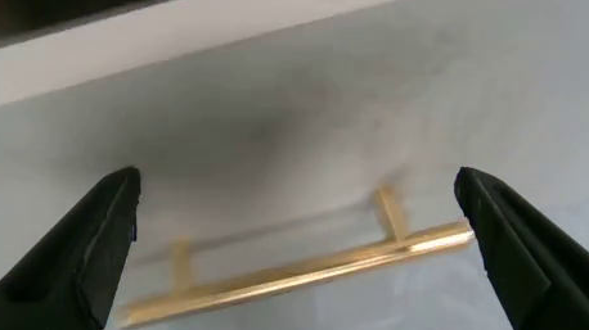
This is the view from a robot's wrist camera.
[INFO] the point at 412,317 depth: 0.585 meters
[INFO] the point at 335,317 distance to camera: 0.596 meters
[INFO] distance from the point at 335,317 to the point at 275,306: 0.090 meters
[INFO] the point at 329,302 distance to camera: 0.607 meters
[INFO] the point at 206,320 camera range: 0.630 meters
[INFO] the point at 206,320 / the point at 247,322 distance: 0.066 meters
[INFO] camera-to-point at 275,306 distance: 0.623 meters
